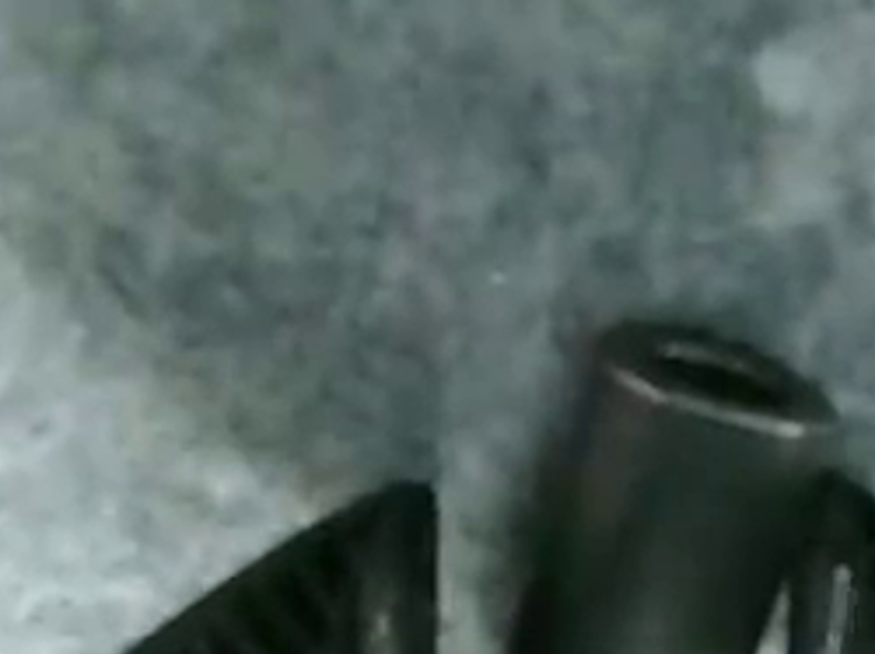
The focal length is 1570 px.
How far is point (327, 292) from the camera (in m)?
0.118
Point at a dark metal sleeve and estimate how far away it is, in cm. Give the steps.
Pixel: (652, 571)
Endpoints: (531, 546), (764, 632)
Size in pixels = √((764 - 531)² + (632 - 546)²) = 248 px
Physical size ≈ 1.8 cm
Depth = focal length × physical size / size in pixels = 1570 × 1.8 / 248 = 11.4 cm
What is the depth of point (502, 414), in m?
0.119
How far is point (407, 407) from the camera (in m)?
0.119
